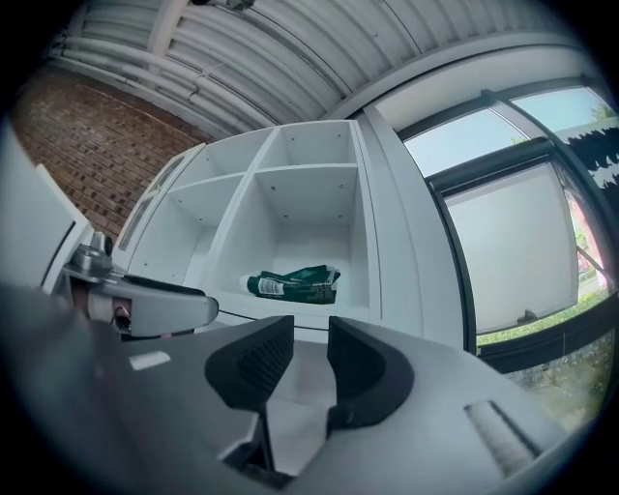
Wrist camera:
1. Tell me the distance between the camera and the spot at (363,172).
28.1 centimetres
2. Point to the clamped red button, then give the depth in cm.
not in view
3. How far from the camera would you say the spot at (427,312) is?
27.1 centimetres
